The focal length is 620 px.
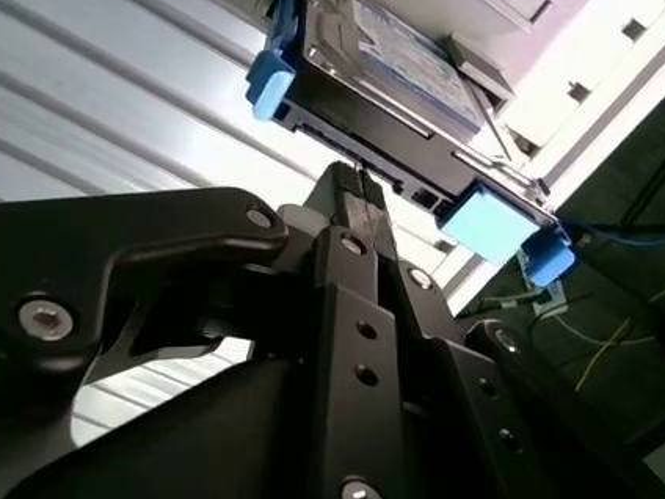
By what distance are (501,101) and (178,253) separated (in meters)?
0.242

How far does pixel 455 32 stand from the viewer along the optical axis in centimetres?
31.8

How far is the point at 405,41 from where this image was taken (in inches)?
10.73

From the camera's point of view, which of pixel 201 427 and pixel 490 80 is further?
pixel 490 80

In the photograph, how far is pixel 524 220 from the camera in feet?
0.666

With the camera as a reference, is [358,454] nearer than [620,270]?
Yes

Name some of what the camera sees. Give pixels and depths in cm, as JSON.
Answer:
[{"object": "disk", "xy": [380, 77], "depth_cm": 20.4}]

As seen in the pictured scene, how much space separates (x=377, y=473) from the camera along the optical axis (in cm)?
7.0

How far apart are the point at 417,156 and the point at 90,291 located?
0.442ft

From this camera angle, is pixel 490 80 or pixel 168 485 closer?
pixel 168 485

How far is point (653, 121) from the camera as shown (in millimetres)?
1227

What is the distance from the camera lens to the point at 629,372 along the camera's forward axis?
1594mm

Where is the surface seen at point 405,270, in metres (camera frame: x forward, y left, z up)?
(0.128, -0.015, -0.004)

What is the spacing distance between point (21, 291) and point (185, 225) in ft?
0.107

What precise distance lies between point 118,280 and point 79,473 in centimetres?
3.2

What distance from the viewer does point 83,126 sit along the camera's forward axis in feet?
1.147

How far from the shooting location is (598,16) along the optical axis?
1.066ft

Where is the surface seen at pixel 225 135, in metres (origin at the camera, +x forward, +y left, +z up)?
(0.356, 0.062, 0.066)
